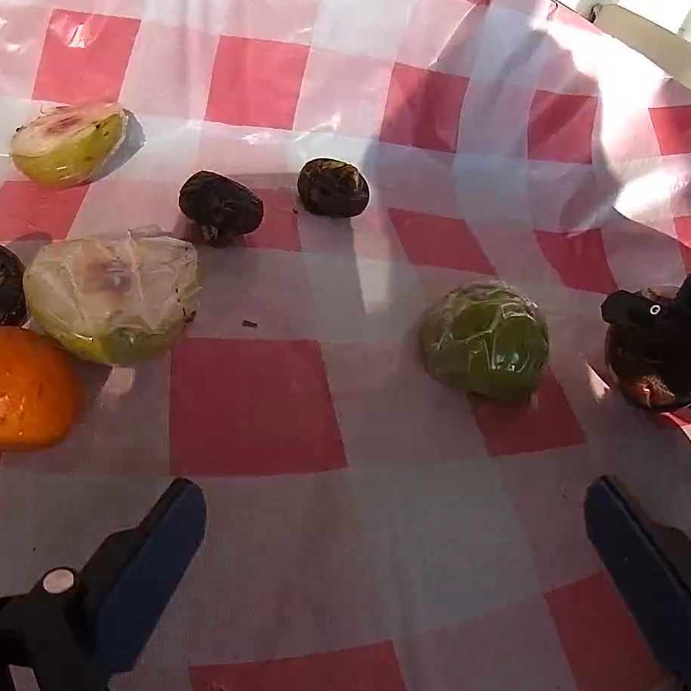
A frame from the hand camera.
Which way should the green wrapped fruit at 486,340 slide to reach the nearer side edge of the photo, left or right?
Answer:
right
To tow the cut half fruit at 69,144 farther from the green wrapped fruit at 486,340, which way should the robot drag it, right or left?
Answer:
left
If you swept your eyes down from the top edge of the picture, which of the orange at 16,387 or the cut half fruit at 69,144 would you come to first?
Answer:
the cut half fruit
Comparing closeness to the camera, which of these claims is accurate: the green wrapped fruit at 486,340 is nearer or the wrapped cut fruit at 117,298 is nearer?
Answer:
the wrapped cut fruit is nearer
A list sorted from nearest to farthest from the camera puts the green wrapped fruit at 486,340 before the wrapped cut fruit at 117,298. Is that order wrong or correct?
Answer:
wrong
